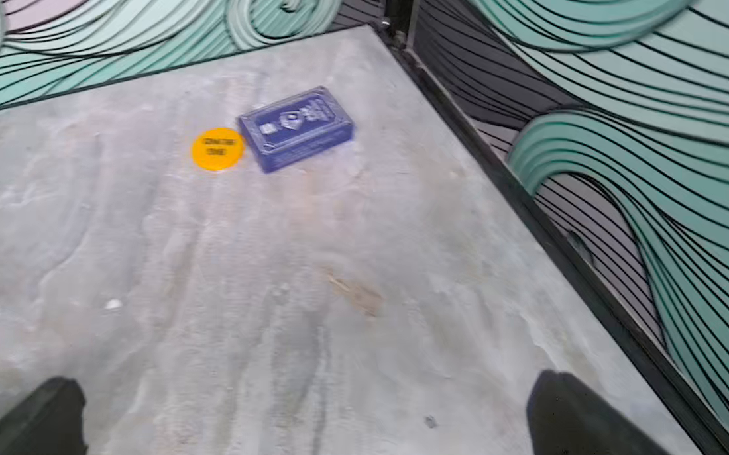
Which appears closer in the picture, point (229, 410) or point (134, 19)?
point (229, 410)

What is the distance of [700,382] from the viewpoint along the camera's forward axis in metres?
0.336

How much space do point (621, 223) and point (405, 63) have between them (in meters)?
0.311

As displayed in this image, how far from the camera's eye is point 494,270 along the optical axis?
1.234ft

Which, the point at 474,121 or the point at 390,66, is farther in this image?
the point at 390,66

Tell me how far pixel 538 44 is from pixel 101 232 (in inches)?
15.43

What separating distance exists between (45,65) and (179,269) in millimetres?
266

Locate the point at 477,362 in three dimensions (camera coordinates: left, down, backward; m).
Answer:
(-0.075, 0.086, -0.325)

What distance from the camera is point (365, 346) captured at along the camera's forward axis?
32.0 cm

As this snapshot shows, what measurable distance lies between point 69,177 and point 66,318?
0.155m

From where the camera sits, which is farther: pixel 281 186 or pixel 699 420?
pixel 281 186

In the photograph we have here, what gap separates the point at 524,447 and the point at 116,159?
412mm

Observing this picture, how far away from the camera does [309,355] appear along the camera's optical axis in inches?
12.23

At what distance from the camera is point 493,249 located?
390mm

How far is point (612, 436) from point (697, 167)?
279 mm

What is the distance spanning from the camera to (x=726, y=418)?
1.065 ft

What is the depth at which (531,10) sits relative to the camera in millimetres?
381

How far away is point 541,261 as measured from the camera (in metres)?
0.387

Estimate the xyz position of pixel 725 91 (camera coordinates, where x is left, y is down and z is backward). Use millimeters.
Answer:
(-192, -69, -270)

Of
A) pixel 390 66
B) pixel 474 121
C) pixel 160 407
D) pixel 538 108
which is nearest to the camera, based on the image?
pixel 160 407

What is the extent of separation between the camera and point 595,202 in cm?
37.7

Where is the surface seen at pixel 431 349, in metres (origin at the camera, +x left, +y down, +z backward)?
(-0.044, 0.079, -0.326)

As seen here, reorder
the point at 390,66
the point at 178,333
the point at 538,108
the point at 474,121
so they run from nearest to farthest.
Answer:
1. the point at 178,333
2. the point at 538,108
3. the point at 474,121
4. the point at 390,66
